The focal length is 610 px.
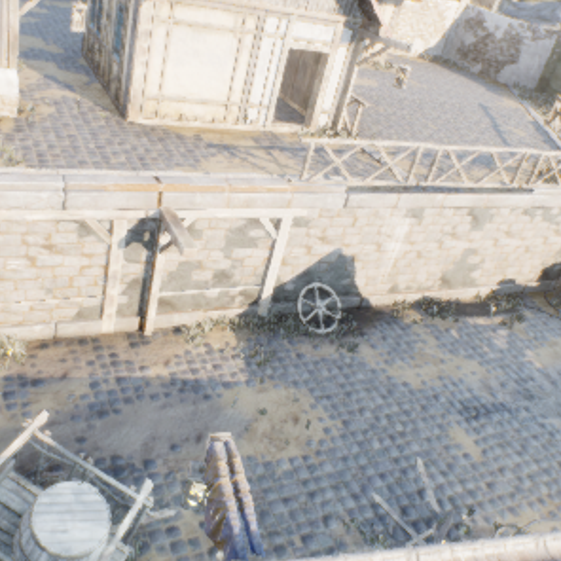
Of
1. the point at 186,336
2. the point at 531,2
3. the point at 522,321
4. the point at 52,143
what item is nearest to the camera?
the point at 52,143

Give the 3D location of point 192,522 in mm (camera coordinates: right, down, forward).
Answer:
(-1373, 3681, 9545)

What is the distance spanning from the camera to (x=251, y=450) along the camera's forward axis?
11.0 meters

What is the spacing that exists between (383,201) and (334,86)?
4.00 m

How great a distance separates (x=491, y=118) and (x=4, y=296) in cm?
1890

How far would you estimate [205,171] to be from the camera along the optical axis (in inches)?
497

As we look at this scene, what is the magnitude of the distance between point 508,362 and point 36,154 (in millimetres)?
11901

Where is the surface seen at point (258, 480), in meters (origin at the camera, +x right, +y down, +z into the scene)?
(-0.39, 3.35, 10.51)

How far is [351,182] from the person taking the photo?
1349 cm

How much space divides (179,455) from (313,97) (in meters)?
9.96

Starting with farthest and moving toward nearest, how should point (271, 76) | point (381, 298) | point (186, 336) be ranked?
point (381, 298)
point (271, 76)
point (186, 336)

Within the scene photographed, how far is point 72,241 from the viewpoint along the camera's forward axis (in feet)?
36.7

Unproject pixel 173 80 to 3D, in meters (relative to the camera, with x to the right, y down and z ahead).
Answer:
(-2.54, -4.73, 13.89)

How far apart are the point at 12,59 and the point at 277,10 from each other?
19.9 ft

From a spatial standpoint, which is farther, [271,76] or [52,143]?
[271,76]

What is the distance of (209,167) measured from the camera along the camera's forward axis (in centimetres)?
1284

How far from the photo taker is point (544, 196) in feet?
54.0

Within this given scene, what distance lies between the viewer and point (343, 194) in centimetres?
1332

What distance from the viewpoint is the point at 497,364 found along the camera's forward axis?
597 inches

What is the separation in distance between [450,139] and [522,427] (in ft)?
31.3

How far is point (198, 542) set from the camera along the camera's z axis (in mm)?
9283

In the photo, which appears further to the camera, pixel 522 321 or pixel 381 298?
pixel 522 321

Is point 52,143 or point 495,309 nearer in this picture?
point 52,143
